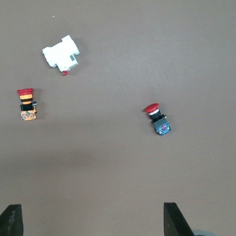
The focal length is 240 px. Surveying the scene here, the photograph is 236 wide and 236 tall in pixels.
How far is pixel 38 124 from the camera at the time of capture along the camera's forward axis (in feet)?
2.009

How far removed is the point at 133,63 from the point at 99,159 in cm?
26.4

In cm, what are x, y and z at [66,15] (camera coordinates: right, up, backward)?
(-12.6, 25.2, -58.5)

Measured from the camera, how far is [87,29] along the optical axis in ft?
1.942

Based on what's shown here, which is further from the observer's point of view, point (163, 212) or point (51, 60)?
point (163, 212)

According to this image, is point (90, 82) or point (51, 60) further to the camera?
point (90, 82)

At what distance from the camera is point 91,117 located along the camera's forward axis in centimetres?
61.8

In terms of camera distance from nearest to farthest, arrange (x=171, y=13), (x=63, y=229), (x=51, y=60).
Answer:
(x=51, y=60), (x=171, y=13), (x=63, y=229)

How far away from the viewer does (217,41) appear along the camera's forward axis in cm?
61.4

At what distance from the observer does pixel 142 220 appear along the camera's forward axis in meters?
0.660

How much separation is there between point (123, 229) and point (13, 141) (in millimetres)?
381

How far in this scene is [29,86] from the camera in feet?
1.968

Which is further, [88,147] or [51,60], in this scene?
[88,147]

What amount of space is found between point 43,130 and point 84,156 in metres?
0.126

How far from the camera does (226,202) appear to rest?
668 millimetres

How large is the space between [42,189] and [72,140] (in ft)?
0.516

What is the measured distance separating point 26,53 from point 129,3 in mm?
285

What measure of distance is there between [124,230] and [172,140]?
282mm

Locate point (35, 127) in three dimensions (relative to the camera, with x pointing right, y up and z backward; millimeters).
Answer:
(-214, -23, -613)

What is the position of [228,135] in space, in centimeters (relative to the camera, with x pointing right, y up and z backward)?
(29.1, -4.5, -64.5)

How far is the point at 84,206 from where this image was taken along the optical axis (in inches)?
25.43

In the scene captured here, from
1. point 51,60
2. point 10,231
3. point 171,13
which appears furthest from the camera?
point 171,13

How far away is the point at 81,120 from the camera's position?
618mm
